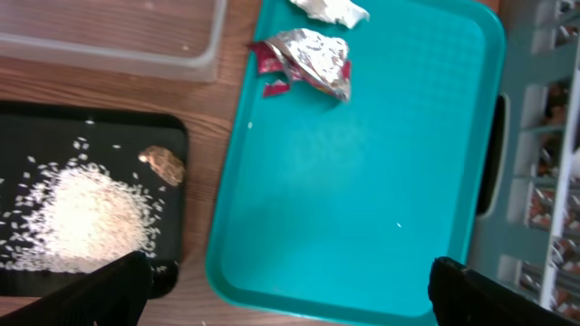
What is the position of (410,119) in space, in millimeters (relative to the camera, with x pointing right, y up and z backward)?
(147, 54, -361)

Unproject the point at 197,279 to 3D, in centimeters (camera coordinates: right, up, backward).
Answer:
(-10.7, -13.2, -33.4)

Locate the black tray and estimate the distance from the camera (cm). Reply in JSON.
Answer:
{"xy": [136, 127], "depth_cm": 32.5}

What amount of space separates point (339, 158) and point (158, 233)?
22.3 cm

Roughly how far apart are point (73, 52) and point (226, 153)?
0.541 feet

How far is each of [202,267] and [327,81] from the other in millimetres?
251

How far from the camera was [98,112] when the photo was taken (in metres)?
0.321

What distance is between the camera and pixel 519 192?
313 millimetres

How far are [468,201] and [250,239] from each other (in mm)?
269

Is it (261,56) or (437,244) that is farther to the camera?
(437,244)

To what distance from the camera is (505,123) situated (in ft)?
1.134

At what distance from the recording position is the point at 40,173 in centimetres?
31.5

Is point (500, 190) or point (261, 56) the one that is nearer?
point (261, 56)

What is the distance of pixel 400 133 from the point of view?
1.180 ft

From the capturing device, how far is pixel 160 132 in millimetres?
328

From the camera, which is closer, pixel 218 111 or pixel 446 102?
pixel 218 111

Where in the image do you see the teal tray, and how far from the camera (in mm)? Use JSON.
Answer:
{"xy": [363, 181], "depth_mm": 354}

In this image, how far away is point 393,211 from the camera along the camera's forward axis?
0.357 meters

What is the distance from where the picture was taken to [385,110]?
35.8 centimetres
